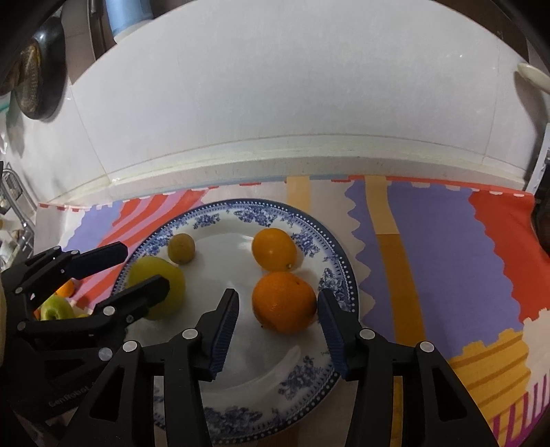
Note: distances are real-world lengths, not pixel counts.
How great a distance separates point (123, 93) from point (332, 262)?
0.311 m

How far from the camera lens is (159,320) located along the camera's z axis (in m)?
0.146

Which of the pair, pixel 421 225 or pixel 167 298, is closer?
pixel 167 298

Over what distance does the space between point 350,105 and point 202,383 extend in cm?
27.1

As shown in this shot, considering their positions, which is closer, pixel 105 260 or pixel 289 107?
pixel 105 260

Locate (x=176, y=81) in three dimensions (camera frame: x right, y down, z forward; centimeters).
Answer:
(-11.1, -17.0, 16.6)

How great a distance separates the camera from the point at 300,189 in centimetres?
22.3

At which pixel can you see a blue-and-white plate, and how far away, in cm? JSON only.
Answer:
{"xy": [330, 247], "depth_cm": 16.4}

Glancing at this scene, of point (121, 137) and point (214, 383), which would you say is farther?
point (121, 137)

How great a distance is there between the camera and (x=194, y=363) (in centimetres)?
6.4

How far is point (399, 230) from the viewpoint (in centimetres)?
18.0

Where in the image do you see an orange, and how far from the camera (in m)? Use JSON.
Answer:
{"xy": [283, 303], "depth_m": 0.101}

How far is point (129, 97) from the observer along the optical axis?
0.173 m

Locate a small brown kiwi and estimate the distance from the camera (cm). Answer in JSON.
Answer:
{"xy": [181, 248], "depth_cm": 17.4}

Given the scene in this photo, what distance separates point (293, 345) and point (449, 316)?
124 millimetres

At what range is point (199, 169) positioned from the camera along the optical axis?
0.781 ft

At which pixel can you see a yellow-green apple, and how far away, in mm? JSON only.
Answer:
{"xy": [176, 288], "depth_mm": 133}

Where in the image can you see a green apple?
(57, 307)

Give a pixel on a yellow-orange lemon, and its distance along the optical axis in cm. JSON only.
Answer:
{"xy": [275, 249], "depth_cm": 15.2}

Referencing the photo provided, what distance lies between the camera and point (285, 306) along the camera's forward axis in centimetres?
10.1

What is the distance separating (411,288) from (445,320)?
4.1 cm

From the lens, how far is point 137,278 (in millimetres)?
126

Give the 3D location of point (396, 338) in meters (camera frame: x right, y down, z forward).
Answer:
(0.082, 0.070, 0.118)
